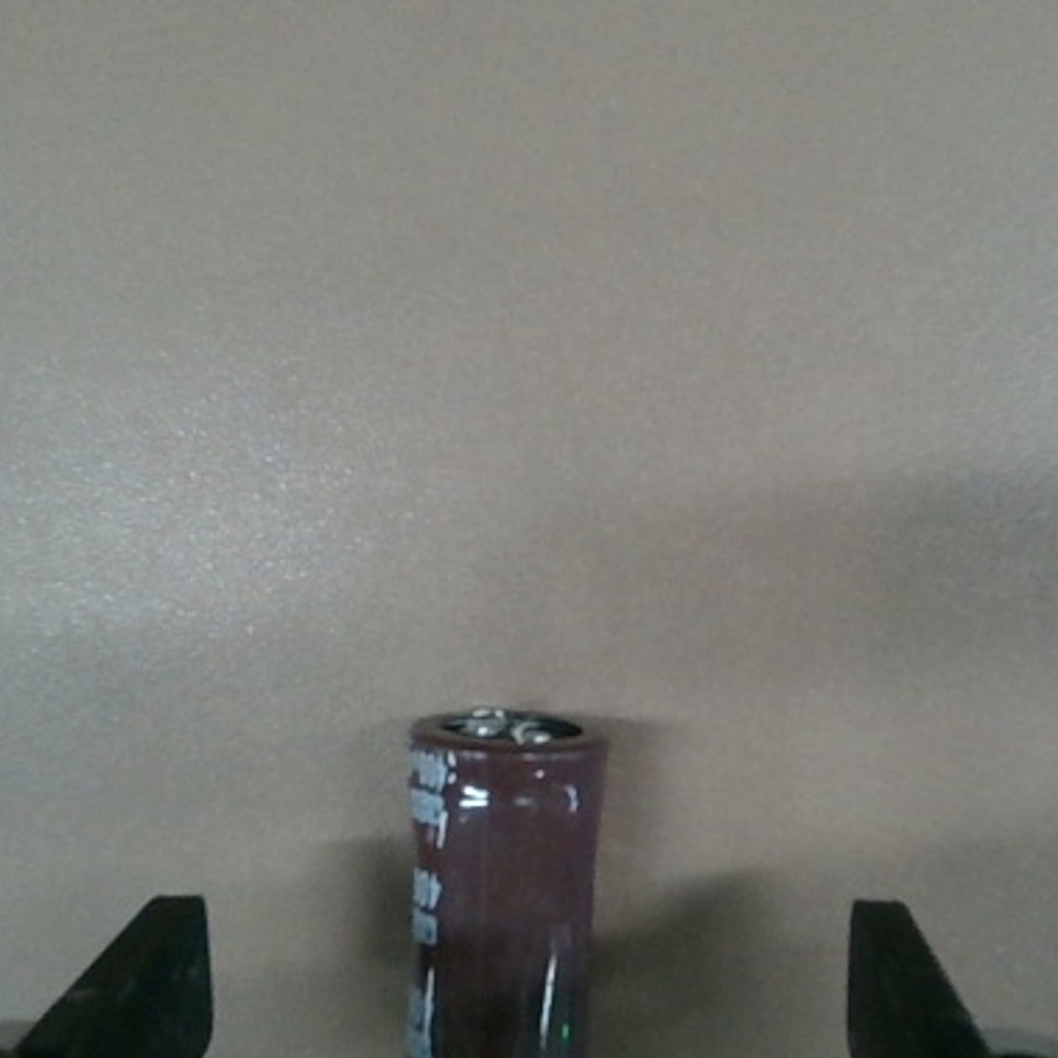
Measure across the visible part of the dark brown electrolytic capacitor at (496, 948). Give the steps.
Actual size ≈ 2.4 cm
Edge pixels: (412, 945), (588, 953)
Size in the image = sqrt((588 - 412)^2 + (953 - 945)^2) = 176 px
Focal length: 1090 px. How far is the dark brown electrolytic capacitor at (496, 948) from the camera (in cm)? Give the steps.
Distance from the camera = focal length * actual size / size in the image = 1090 * 2.4 / 176 = 14.9 cm
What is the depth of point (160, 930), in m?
0.14
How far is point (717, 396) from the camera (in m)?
0.17
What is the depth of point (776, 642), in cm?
17.2
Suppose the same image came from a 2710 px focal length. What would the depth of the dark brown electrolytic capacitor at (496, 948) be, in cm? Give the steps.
Distance from the camera = focal length * actual size / size in the image = 2710 * 2.4 / 176 = 37.0 cm
